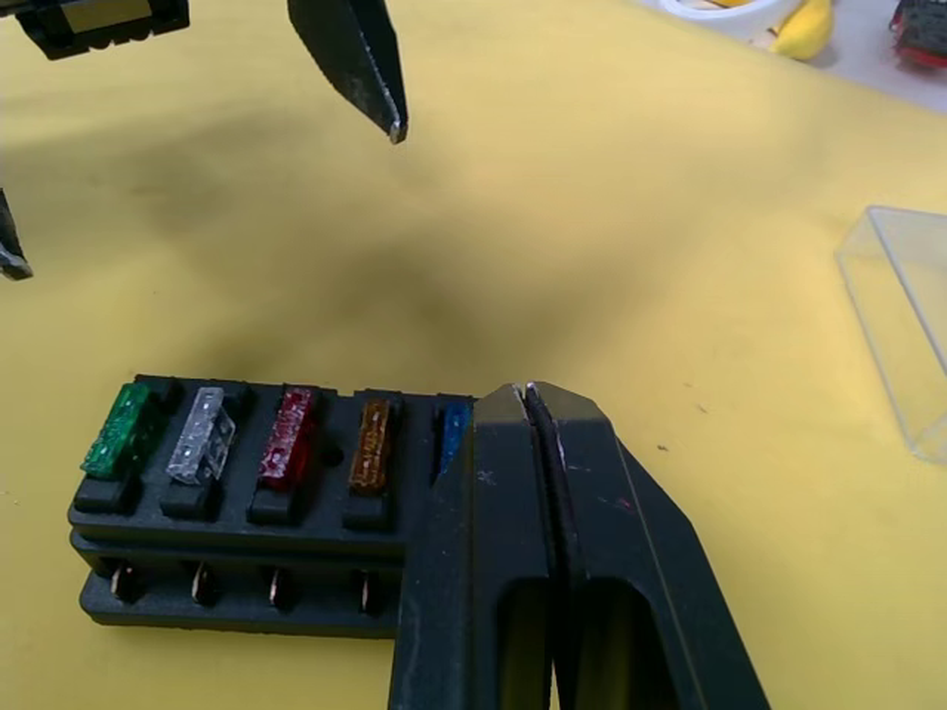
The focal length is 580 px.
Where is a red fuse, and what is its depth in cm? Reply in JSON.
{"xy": [287, 450], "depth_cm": 11.3}
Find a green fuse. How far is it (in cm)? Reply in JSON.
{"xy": [129, 432], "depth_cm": 11.2}
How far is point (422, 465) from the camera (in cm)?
12.1
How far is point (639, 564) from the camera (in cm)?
6.0
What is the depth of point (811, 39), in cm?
43.9
